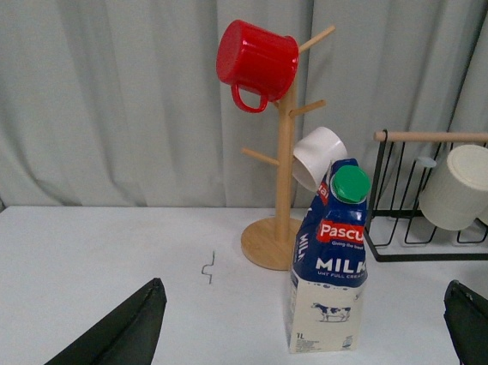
Is the cup at pixel x=256, y=59 small enough across to fit a 0.04 meters opening? Answer yes or no.
Answer:
no
